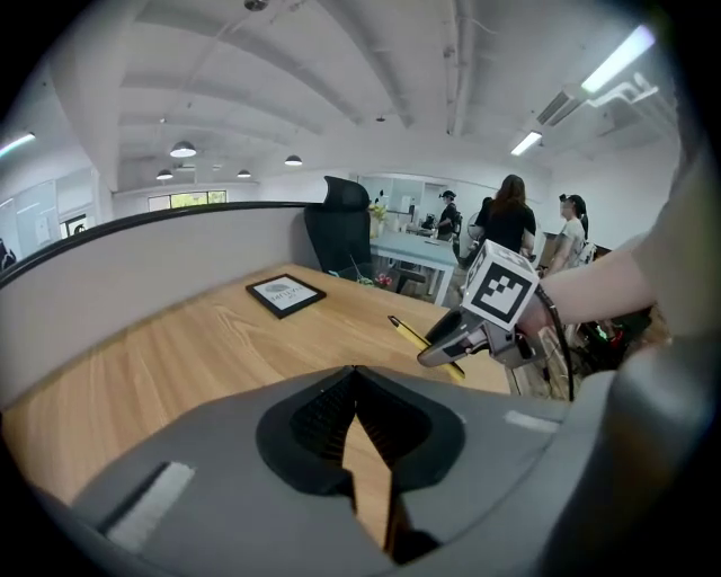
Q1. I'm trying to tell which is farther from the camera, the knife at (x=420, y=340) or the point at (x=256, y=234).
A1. the point at (x=256, y=234)

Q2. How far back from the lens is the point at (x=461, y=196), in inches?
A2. about 157.1 inches

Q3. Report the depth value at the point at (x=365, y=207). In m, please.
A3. about 1.000 meters

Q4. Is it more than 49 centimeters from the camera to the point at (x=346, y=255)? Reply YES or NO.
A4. YES

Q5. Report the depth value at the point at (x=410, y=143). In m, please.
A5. about 3.827 meters

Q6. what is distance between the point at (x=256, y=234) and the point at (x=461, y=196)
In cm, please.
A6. about 526.6 centimeters

